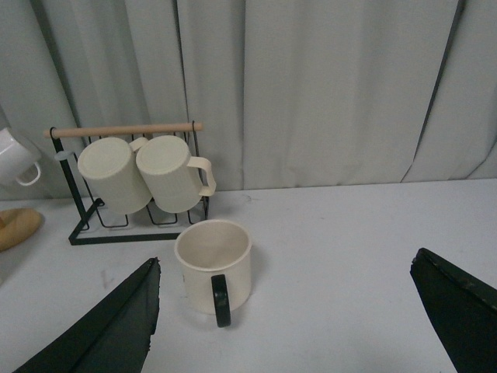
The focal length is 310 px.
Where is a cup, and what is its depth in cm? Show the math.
Location: (194, 280)
Opposite edges: (184, 282), (250, 263)
Apparent span = √((250 − 184)² + (282 − 263)²) = 69 px
True span ≈ 8.2 cm
Depth = focal length × true span / apparent span = 310 × 8.2 / 69 = 36.8 cm
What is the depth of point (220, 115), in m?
0.54
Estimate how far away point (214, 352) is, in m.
0.35
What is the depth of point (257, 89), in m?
0.51
